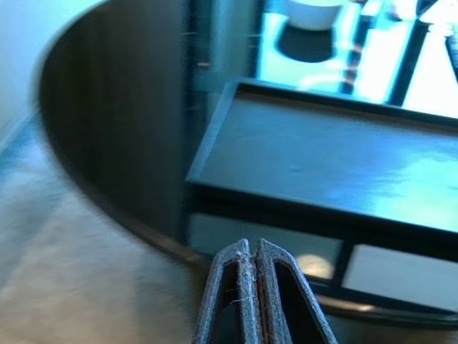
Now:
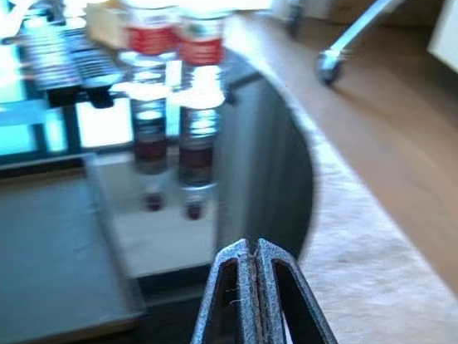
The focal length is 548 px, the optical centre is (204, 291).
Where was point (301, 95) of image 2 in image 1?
hidden
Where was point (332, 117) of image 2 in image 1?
hidden
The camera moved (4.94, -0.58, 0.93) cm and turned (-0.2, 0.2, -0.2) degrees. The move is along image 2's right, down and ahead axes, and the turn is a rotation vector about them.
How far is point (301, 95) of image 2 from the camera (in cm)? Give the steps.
In image 1: hidden, so can't triangulate
Depth ≈ 171.3 cm
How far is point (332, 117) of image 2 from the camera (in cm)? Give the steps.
In image 1: hidden, so can't triangulate
Depth ≈ 163.1 cm
